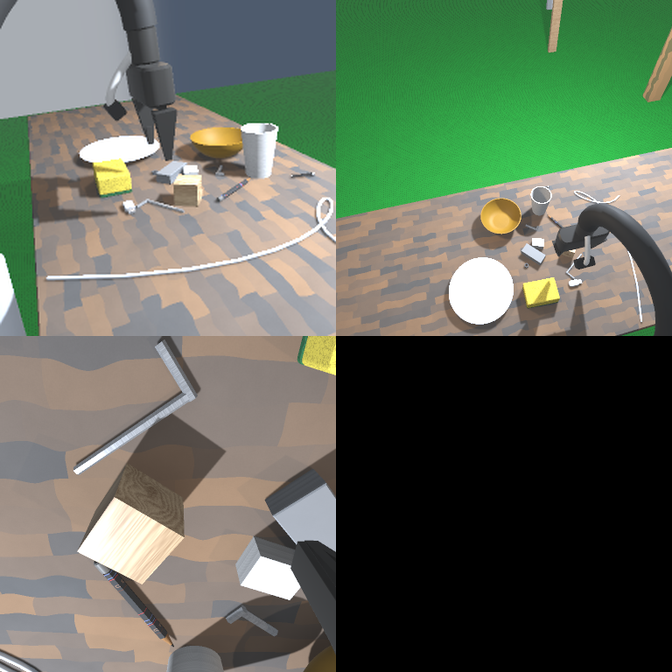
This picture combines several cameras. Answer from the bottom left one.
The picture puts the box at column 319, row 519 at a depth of 7 inches.
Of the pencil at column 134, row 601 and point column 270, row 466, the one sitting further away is the pencil at column 134, row 601.
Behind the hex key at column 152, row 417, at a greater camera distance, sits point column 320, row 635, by 4 inches.
